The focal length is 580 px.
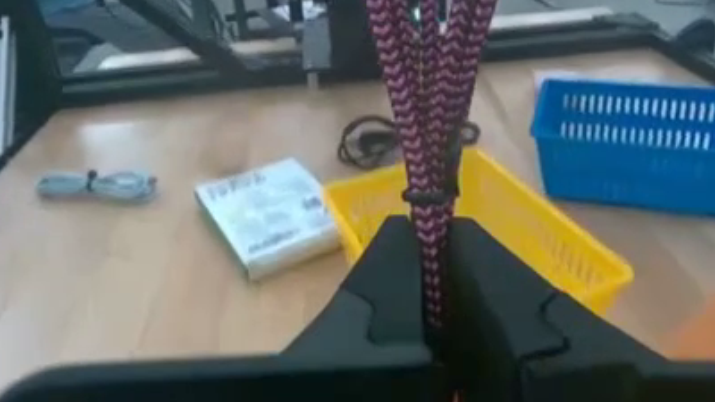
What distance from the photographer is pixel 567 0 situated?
11.375 ft

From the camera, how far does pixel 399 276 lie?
81mm

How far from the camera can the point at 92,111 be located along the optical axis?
25.75 inches

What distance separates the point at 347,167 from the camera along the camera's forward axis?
49.5 cm

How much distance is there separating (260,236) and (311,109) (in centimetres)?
24.6

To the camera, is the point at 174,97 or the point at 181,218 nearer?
the point at 181,218

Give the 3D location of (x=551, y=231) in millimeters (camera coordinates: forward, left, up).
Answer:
(321, -108, -17)

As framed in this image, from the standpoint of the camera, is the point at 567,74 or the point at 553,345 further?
the point at 567,74

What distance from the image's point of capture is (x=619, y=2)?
132.11 inches

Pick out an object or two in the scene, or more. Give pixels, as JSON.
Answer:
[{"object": "black cord", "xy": [388, 142]}, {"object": "dark-red cord", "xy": [429, 33]}]

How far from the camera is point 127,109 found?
651 mm

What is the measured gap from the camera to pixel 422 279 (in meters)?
0.083

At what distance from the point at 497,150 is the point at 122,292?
12.20 inches

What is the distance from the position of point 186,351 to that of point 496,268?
0.284 meters

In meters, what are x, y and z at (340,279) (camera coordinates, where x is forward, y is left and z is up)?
(0.372, 0.010, -0.049)

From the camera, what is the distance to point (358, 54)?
66.1 centimetres

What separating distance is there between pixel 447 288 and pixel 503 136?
1.477 ft

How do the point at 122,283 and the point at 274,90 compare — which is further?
the point at 274,90
